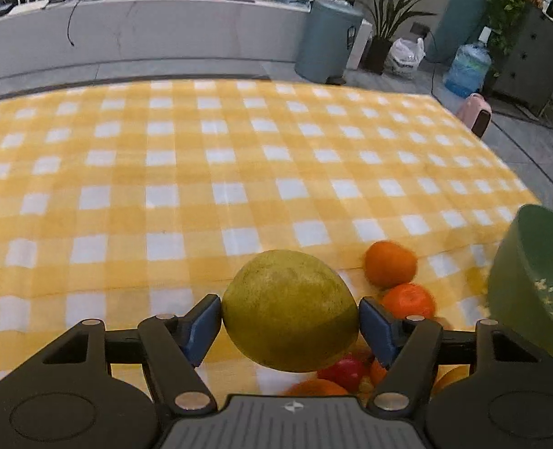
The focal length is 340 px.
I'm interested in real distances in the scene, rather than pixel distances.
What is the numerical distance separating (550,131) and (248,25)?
10.060 feet

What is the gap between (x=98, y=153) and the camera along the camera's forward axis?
31.3 centimetres

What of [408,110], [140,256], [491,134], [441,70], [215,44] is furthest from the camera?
[441,70]

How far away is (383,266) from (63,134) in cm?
36.2

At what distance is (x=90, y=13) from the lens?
1108mm

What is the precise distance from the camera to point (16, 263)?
211mm

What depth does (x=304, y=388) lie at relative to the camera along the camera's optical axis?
176 millimetres

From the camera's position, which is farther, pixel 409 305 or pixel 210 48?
pixel 210 48

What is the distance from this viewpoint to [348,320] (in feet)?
0.429

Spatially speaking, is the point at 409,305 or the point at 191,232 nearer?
the point at 409,305

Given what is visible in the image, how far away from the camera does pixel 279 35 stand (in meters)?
1.525

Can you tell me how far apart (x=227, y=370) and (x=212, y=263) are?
8.6 cm

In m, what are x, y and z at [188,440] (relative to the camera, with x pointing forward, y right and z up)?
(0.050, -0.016, -0.038)

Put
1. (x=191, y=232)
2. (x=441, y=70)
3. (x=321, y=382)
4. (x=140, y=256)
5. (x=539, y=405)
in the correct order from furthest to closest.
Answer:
(x=441, y=70) → (x=191, y=232) → (x=140, y=256) → (x=321, y=382) → (x=539, y=405)

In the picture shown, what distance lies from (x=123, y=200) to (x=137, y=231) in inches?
1.58

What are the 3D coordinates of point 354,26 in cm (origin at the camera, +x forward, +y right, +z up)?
(136.2, 35.6, 93.3)

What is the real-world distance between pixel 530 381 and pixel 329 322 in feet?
0.268

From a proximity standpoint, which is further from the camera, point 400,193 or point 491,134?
point 491,134

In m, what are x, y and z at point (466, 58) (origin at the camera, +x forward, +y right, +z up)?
(1.907, 1.327, 1.182)

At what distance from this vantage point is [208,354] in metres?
0.208

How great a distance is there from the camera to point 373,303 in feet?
0.424

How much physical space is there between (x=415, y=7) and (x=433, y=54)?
0.463m

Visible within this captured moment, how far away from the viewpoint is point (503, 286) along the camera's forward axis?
230 millimetres
